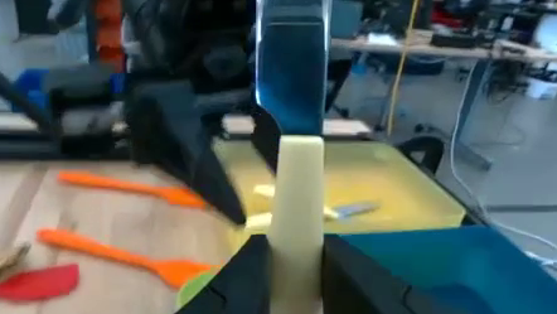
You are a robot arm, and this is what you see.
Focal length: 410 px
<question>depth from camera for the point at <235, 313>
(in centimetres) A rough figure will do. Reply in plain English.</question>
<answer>Relative to the camera, the point at <235, 313> sits at a depth of 6cm.</answer>
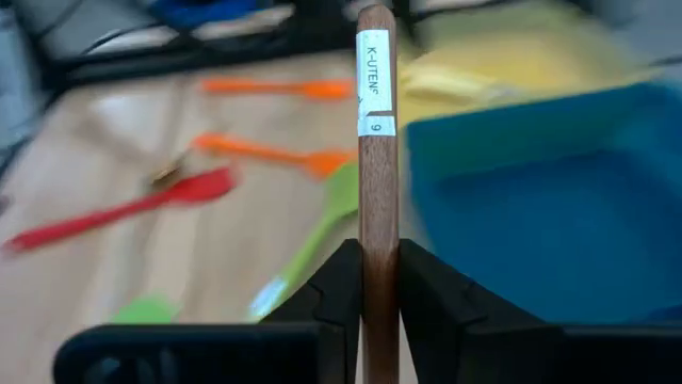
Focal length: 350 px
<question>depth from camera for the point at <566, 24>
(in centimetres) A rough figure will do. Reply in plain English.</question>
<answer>Relative to the camera, the point at <566, 24> sits at a depth of 51cm.</answer>
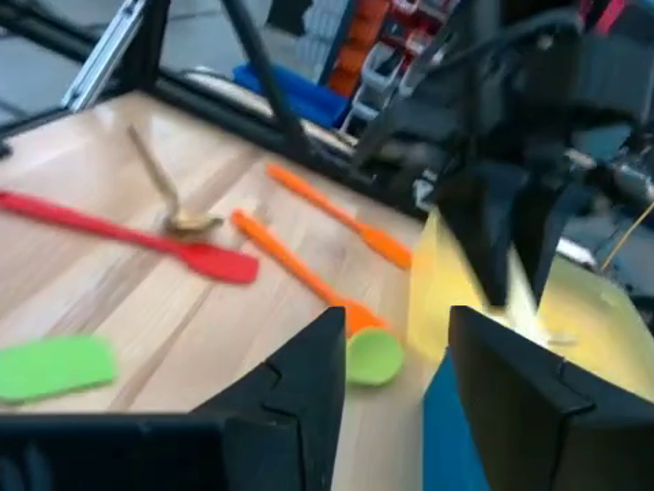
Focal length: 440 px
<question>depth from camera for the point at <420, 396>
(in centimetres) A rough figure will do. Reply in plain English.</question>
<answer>Relative to the camera, the point at <420, 396> sits at a depth of 35cm.</answer>
